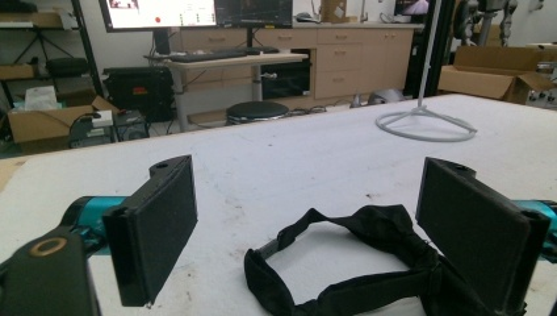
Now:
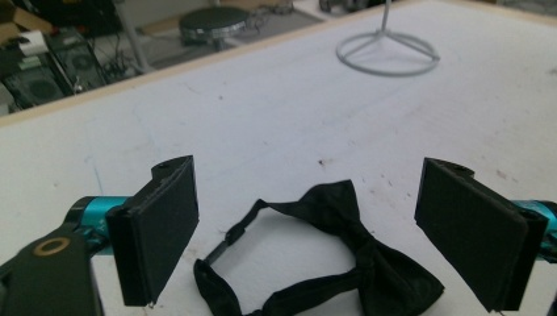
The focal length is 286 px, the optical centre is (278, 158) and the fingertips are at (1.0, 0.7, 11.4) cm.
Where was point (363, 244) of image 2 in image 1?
[423, 254]
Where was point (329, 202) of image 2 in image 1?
[382, 216]
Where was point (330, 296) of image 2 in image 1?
[390, 301]
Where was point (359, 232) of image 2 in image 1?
[416, 243]
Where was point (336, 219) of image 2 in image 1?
[391, 232]
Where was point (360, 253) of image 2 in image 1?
[421, 260]
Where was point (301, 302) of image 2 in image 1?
[360, 298]
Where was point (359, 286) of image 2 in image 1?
[423, 291]
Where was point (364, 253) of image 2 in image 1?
[426, 259]
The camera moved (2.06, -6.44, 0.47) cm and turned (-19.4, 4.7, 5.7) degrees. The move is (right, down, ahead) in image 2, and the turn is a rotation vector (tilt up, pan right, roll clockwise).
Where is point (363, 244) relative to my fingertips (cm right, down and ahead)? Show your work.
Match in image 1: (423, 254)
Lens distortion: small
Without the rotation = (423, 254) rotated by (19.4, -4.7, -5.7) degrees = (392, 140)
Shift in y = 140 - 244 = -104 px
Pixels from centre = 140 - 158 = -18 px
Depth = (focal length * move down - pixels from centre * move ahead) / shift = (286 * (-6.44) - (-18) * 0.47) / (-104) = (-1841.84 - (-8.46)) / (-104) = -1833.38 / (-104) = 17.6 cm
Right of the camera = (x - centre x) * depth / focal length = (363 - 278) * 17.6 / 286 = 5.2 cm
Down from the camera = (y - centre y) * depth / focal length = (244 - 158) * 17.6 / 286 = 5.3 cm
Offset = (right, down, depth) - fingertips = (5.2, 5.3, 17.6) - (1.0, 0.7, 11.4) = (4.2, 4.6, 6.2) cm
If I closed now, would that point be between the fingertips? no
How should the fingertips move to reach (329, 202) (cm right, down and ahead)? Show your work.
Match in image 1: (382, 216)
Lens distortion: small
Without the rotation = (382, 216) rotated by (19.4, -4.7, -5.7) degrees = (356, 109)
Shift in y = 109 - 202 = -93 px
Pixels from centre = 109 - 158 = -49 px
Depth = (focal length * move down - pixels from centre * move ahead) / shift = (286 * (-6.44) - (-49) * 0.47) / (-93) = (-1841.84 - (-23.03)) / (-93) = -1818.81 / (-93) = 19.6 cm
Right of the camera = (x - centre x) * depth / focal length = (329 - 278) * 19.6 / 286 = 3.5 cm
Down from the camera = (y - centre y) * depth / focal length = (202 - 158) * 19.6 / 286 = 3.0 cm
Offset = (right, down, depth) - fingertips = (3.5, 3.0, 19.6) - (1.0, 0.7, 11.4) = (2.5, 2.3, 8.2) cm
If I closed now, would that point be between the fingertips? no
